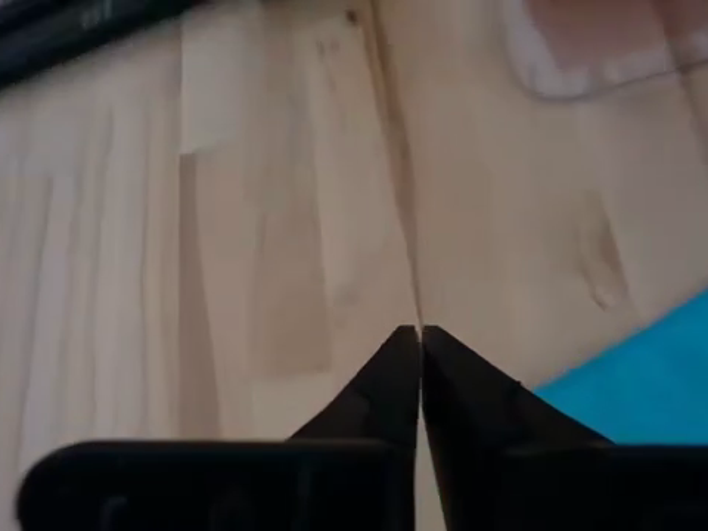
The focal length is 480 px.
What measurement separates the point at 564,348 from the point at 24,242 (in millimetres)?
357

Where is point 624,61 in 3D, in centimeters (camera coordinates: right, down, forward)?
(13.1, -9.9, 22.2)

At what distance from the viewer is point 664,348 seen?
0.599ft

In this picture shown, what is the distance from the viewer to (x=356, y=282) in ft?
0.80

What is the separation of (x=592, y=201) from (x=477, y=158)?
59 mm

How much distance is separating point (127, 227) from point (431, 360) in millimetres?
280

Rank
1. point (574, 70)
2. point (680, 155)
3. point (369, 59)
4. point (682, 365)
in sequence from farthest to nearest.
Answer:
point (369, 59) → point (574, 70) → point (680, 155) → point (682, 365)

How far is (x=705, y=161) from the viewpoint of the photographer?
0.645 ft

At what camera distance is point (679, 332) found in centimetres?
18.2

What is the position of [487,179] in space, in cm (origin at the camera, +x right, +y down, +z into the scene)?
(6.6, -4.2, 23.2)

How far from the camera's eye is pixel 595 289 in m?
0.20

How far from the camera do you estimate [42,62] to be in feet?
1.27

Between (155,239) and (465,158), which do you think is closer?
(465,158)

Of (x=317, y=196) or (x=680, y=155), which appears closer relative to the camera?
(x=680, y=155)

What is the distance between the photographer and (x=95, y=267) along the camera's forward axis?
1.032 feet

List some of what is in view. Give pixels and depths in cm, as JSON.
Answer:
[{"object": "bare wooden table", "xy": [278, 221], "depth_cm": 27.1}]

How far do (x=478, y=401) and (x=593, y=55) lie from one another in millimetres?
226

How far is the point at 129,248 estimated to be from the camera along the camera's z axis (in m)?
0.31
